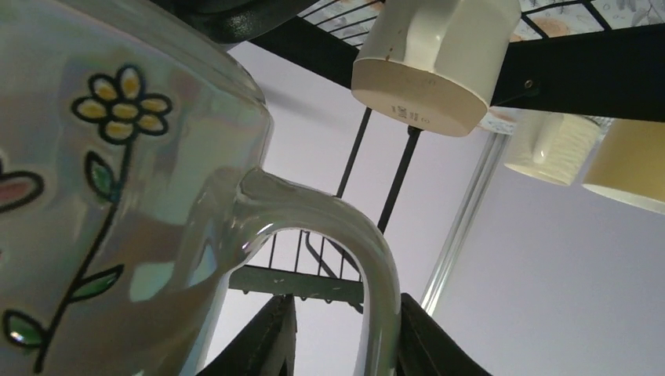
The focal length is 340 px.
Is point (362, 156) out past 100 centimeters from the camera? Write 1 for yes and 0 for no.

0

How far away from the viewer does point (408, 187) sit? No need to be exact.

74 centimeters.

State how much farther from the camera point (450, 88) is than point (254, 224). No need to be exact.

12 centimeters.

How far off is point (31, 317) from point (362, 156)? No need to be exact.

63 centimeters.

